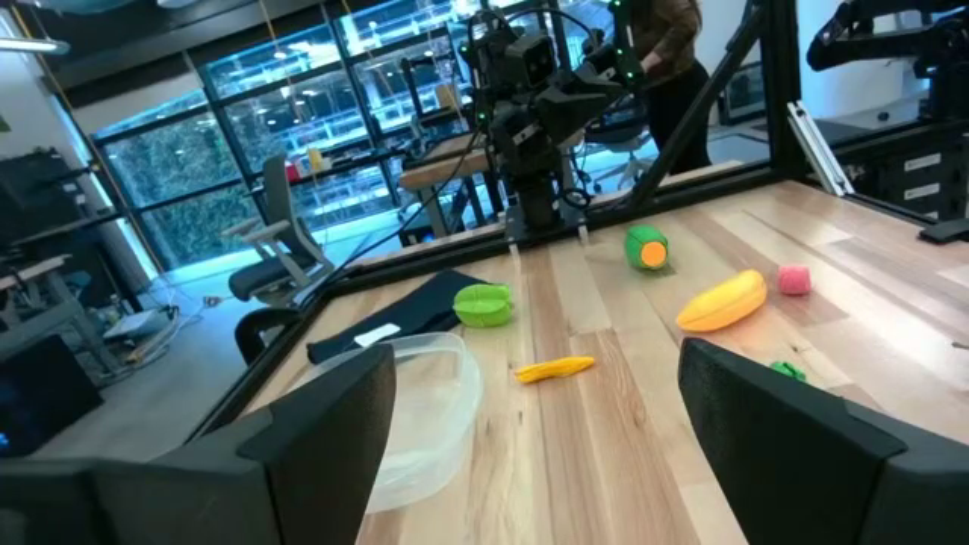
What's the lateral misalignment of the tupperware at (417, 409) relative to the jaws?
left: 7.5 centimetres

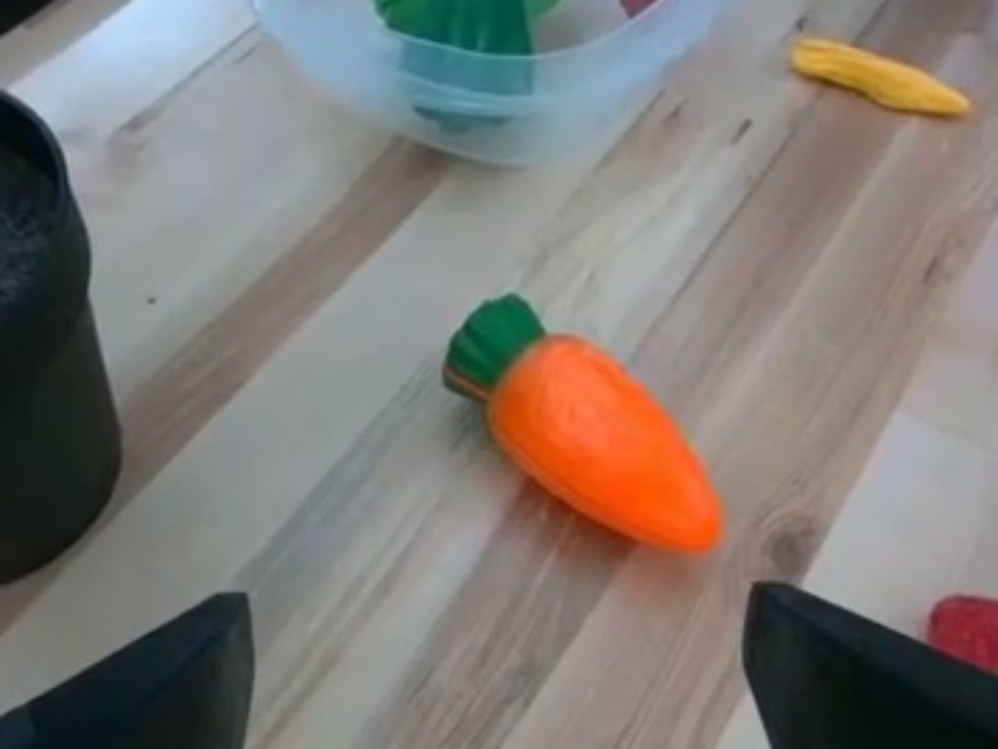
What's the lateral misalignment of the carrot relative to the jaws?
right: 3.8 centimetres

